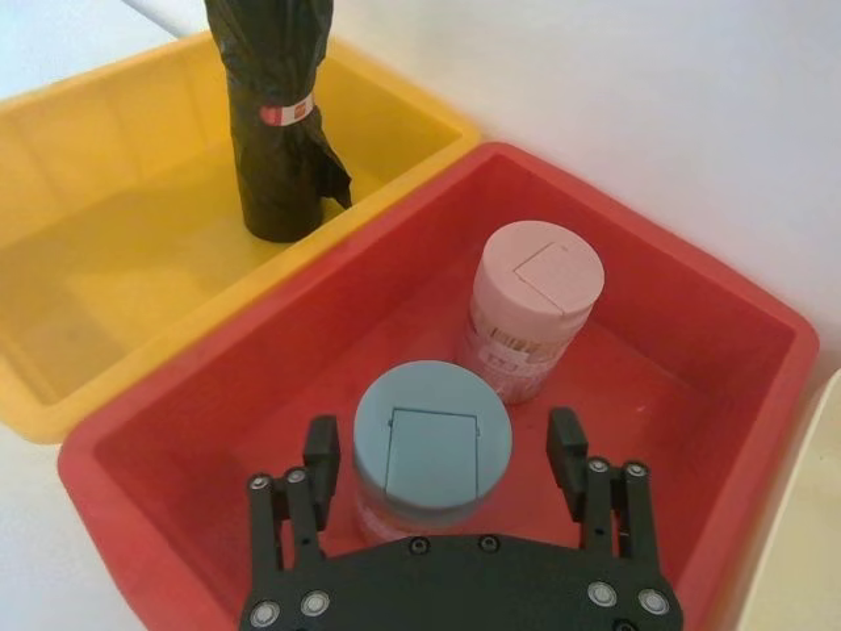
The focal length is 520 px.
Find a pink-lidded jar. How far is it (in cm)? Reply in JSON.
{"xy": [534, 301], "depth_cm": 19.6}
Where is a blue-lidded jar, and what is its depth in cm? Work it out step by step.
Position in the image: (431, 455)
Edge pixels: (354, 448), (510, 426)
Apparent span = sqrt((510 - 354)^2 + (448 - 426)^2) = 158 px
True span ≈ 4.8 cm
Depth = focal length * true span / apparent span = 520 * 4.8 / 158 = 15.8 cm
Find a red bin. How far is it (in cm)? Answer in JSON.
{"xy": [159, 447], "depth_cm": 18.3}
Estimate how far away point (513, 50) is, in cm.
25.6
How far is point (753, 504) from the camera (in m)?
0.168
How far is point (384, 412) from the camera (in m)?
0.159
